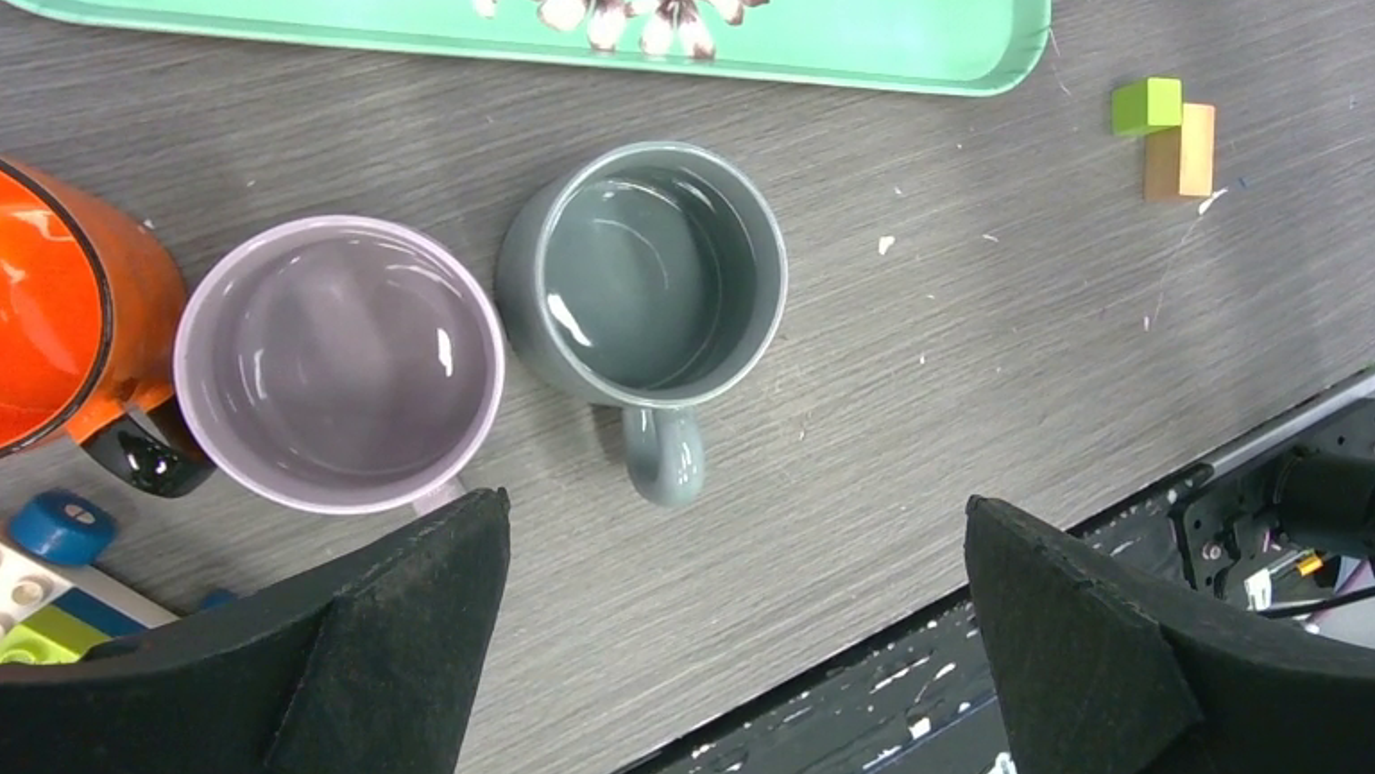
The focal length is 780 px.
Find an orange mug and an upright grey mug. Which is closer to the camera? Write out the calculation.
Orange mug: at (61, 319), depth ≈ 27.0 cm
Upright grey mug: at (645, 271), depth ≈ 34.4 cm
Depths: 27.0 < 34.4
Answer: orange mug
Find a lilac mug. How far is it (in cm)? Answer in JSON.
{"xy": [339, 362], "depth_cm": 30.5}
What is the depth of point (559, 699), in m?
0.352
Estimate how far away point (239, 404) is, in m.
0.282
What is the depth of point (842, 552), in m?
0.398
